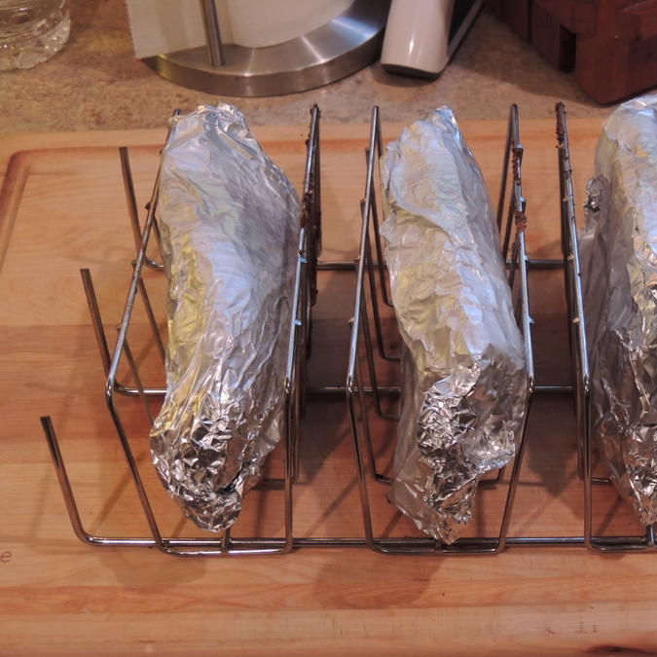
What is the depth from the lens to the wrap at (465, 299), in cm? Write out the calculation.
Edge pixels: (443, 106), (457, 539)
Actual span across the view ≈ 20.8 cm
Apparent span = √((457 - 443)² + (539 - 106)²) = 433 px
Focal length ≈ 1520 px
Distance from the camera = focal length · actual span / apparent span = 1520 · 20.8 / 433 = 73.0 cm
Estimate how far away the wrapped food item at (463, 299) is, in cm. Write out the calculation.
Edge pixels: (441, 106), (457, 538)
Actual span across the view ≈ 20.8 cm
Apparent span = √((457 - 441)² + (538 - 106)²) = 432 px
Distance from the camera = focal length · actual span / apparent span = 1520 · 20.8 / 432 = 73.2 cm
